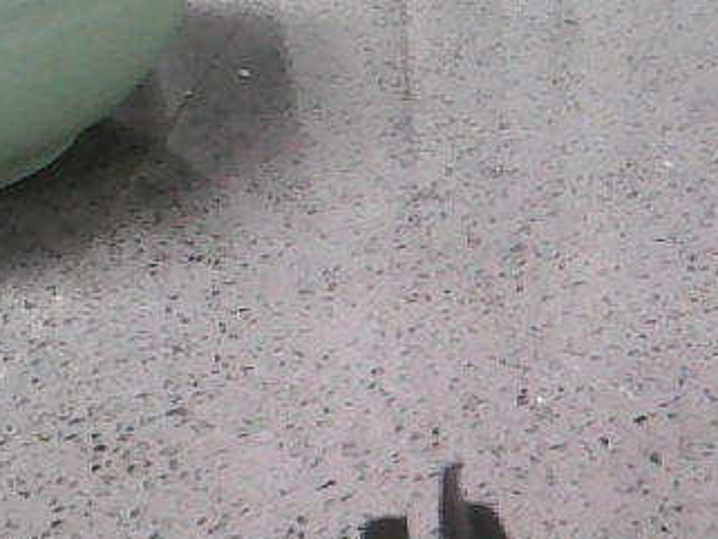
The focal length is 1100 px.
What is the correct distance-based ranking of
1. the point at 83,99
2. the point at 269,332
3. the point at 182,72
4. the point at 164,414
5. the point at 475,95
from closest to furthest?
the point at 164,414, the point at 269,332, the point at 83,99, the point at 475,95, the point at 182,72

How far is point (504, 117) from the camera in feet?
1.084

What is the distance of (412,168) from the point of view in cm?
30.5

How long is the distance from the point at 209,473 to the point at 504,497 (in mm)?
56

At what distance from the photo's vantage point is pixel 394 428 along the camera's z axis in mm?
215

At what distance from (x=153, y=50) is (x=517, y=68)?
0.123 m

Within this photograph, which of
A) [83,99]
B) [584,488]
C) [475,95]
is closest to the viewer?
[584,488]

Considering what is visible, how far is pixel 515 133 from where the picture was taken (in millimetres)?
320

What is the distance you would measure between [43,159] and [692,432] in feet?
0.624

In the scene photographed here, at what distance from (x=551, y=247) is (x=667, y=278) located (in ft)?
0.098

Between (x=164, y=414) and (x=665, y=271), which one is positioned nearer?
(x=164, y=414)

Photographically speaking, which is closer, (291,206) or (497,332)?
(497,332)

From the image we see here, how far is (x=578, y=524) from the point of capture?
7.44 inches

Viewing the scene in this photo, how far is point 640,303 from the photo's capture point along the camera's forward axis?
24.3 centimetres

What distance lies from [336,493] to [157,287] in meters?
0.085

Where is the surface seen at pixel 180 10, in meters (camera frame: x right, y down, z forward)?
(-0.048, -0.070, 0.304)

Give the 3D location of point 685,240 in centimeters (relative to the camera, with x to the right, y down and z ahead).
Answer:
(7.9, -0.7, 26.3)

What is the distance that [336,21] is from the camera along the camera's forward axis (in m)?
0.410

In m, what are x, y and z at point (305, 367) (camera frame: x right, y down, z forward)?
(-0.011, 0.021, 0.233)

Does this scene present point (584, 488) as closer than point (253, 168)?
Yes

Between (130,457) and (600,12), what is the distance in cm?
26.0

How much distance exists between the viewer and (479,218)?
28.0 cm

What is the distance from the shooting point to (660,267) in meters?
0.255
